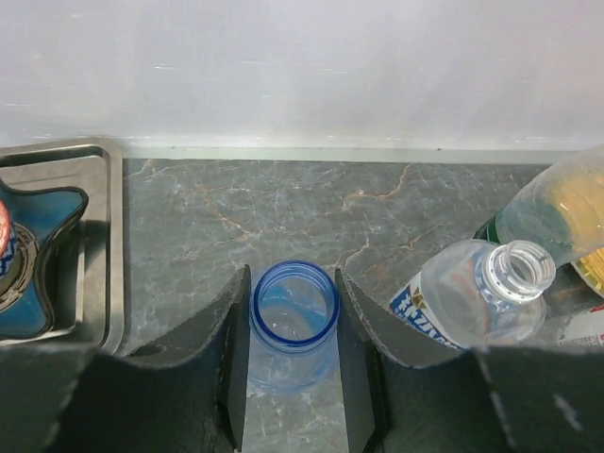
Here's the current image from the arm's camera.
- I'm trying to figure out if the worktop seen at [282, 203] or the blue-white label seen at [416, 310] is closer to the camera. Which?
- When the worktop seen at [282, 203] and the blue-white label seen at [416, 310] are compared by distance to the camera, the closer is the blue-white label.
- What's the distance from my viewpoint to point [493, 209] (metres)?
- From the viewpoint of this photo, point [493, 209] is 0.423 m away.
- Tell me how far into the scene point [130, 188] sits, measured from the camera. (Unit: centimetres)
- Seen from the camera, point [130, 188] lies at a depth of 40.6 cm.
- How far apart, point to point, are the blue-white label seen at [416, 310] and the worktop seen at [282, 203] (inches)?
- Going straight from the blue-white label seen at [416, 310] to the worktop seen at [282, 203] covers 8.2 in.
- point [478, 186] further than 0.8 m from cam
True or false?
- False.
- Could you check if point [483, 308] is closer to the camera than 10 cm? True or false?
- False.
